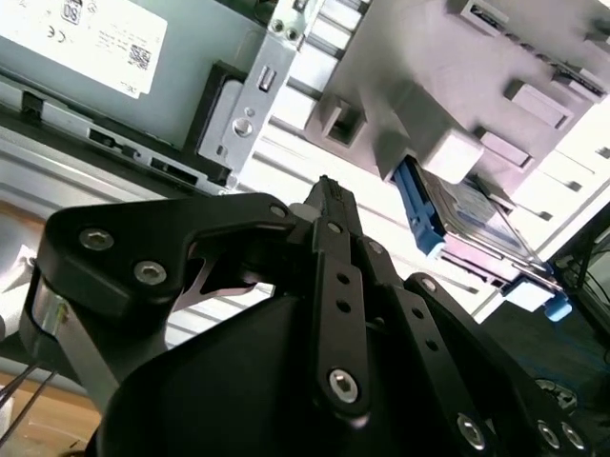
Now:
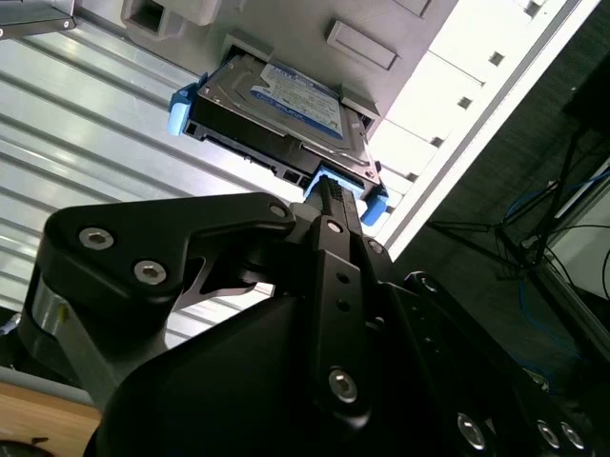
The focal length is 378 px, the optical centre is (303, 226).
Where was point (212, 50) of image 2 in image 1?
[373, 148]
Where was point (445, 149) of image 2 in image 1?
[554, 222]
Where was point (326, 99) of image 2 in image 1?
[479, 196]
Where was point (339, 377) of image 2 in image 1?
on the gripper
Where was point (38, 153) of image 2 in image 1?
hidden
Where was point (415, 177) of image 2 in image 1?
hidden
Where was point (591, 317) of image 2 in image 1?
out of view
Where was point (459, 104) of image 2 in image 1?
[570, 187]
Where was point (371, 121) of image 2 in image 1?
[509, 210]
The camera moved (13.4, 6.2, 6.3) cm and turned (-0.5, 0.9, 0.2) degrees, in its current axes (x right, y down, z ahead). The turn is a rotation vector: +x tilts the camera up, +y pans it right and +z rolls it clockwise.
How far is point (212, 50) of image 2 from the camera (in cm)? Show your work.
Same point in image 1: (373, 148)
Lens distortion: small
Without the rotation = (373, 148) rotated by (0.5, -0.9, -0.2) degrees = (367, 145)
Disparity in x = 367 - 212 = 155 px
Pixels from centre = 367 - 303 = 64 px
Depth = (focal length * move right - pixels from centre * move ahead) / disparity = (378 * 13.4 - 64 * 6.3) / 155 = (5065.2 - 403.2) / 155 = 4662 / 155 = 30.1 cm
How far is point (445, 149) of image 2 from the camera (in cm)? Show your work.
Same point in image 1: (554, 222)
Lens distortion: small
Without the rotation = (554, 222) rotated by (0.5, -0.9, -0.2) degrees = (546, 218)
Disparity in x = 546 - 445 = 101 px
Pixels from centre = 546 - 303 = 243 px
Depth = (focal length * move right - pixels from centre * move ahead) / disparity = (378 * 13.4 - 243 * 6.3) / 101 = (5065.2 - 1530.9) / 101 = 3534.3 / 101 = 35.0 cm
